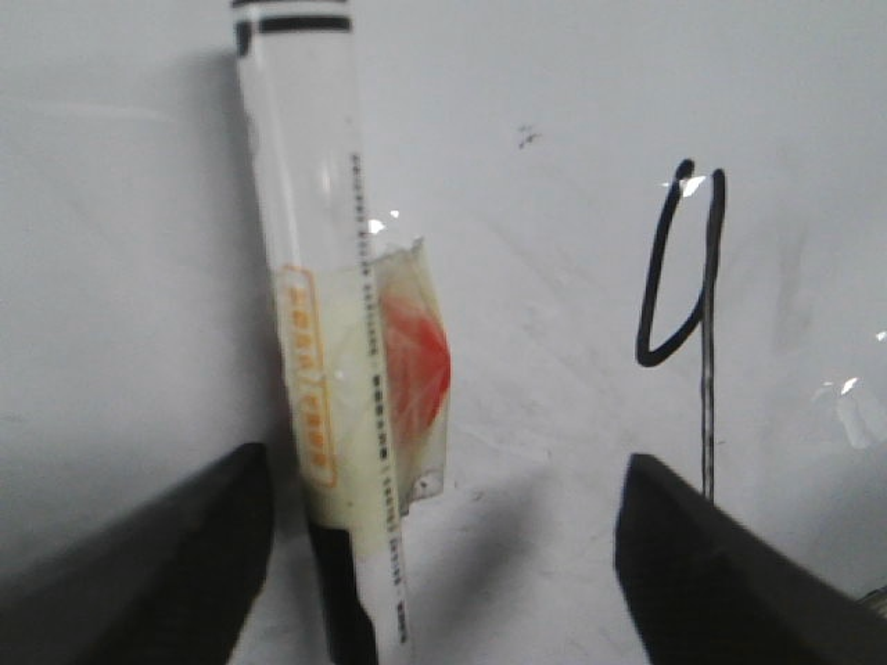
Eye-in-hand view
Operator: Does the gripper lie to the left of the marker located at (297, 72)?
[a] Yes [b] No
Robot: b
Operator: Do your fingertips sit left of the whiteboard located at (528, 125)?
[a] Yes [b] No
Robot: a
Operator: Would getting the marker located at (297, 72) to the whiteboard located at (528, 125) involve moving it closer to the camera or farther from the camera?
[a] closer [b] farther
Robot: b
